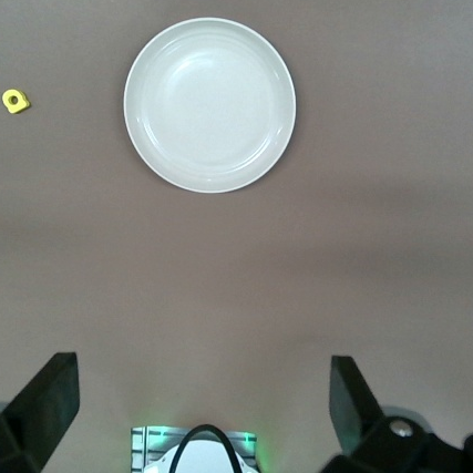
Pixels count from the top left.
how about the plate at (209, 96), up or down from the gripper's centerline in the gripper cam? Reply in plain English.

Move the hand up.

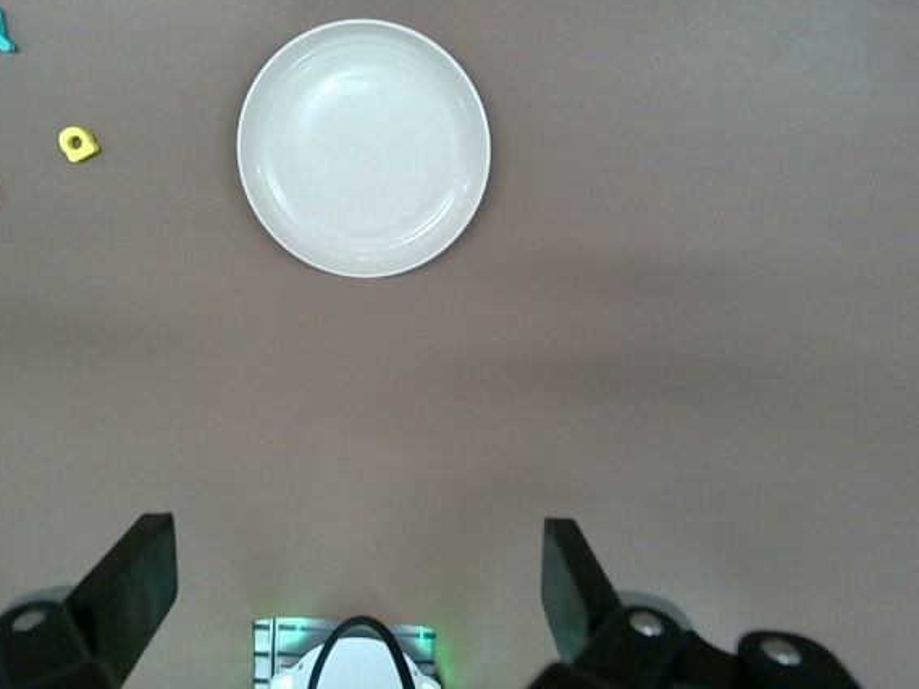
how about the plate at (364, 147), up or down from the gripper's centerline in the gripper cam? Reply in plain English.

Move the hand up.

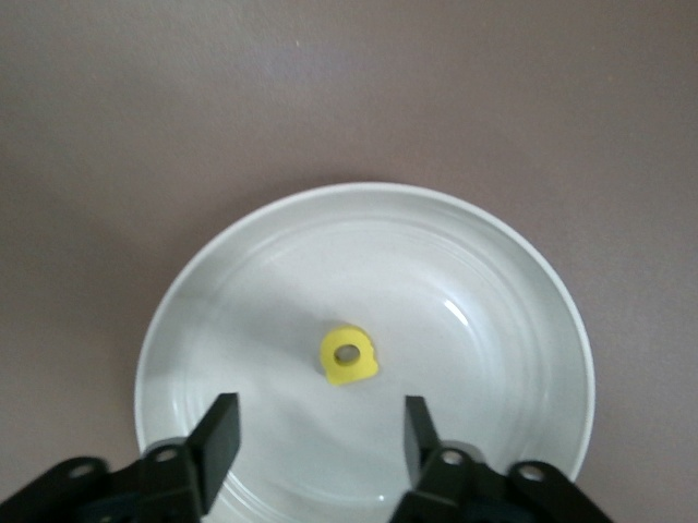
how about the plate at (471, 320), up or down from the gripper's centerline in the gripper cam? Reply in plain English.

Move the hand up.

